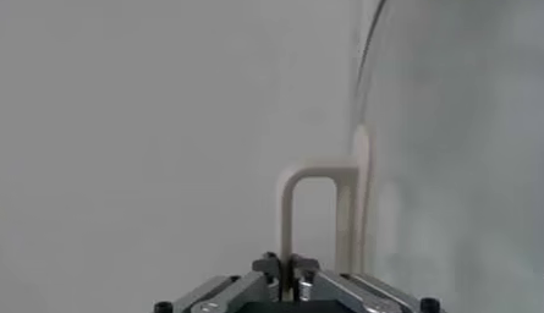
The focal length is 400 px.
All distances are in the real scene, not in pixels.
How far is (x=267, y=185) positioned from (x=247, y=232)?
3.19 inches

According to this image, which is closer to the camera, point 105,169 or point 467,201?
point 467,201

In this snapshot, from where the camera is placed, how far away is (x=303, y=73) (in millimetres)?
576

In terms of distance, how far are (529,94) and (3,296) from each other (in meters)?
0.76

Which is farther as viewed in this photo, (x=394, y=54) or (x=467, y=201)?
(x=394, y=54)

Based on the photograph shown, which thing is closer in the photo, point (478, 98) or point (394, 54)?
point (478, 98)

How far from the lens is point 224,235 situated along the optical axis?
0.61 m

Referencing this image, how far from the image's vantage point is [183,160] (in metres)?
0.60

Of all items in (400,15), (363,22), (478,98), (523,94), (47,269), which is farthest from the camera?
(47,269)

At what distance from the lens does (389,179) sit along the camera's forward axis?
1.264ft

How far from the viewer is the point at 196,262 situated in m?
0.62

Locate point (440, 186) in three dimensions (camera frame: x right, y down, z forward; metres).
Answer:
(0.113, 0.020, 0.271)

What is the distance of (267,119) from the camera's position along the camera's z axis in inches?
23.07

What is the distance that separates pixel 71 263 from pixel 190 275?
191 mm

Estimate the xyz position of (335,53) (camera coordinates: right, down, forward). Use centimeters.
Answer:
(8.9, -14.5, 57.0)

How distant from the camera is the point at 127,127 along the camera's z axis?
1.929ft

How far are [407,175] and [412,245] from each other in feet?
0.19

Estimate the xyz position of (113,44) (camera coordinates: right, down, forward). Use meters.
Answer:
(-0.225, -0.158, 0.567)

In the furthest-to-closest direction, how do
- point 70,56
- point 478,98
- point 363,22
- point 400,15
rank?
1. point 70,56
2. point 363,22
3. point 400,15
4. point 478,98

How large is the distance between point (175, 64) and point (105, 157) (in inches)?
6.86

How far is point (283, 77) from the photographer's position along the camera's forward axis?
22.68 inches

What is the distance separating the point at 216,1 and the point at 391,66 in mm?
289

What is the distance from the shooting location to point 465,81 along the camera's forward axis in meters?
0.23
